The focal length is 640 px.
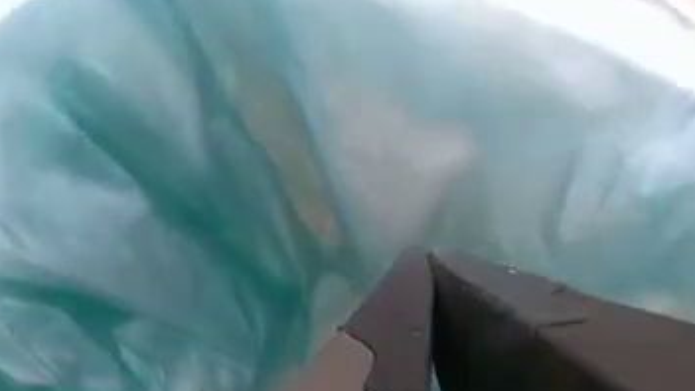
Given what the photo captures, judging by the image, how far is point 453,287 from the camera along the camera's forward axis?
9.0 cm

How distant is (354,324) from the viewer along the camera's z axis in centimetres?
7.7

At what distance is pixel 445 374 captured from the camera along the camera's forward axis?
0.093 m

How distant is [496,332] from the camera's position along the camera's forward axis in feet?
0.246

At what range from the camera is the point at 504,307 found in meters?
0.077
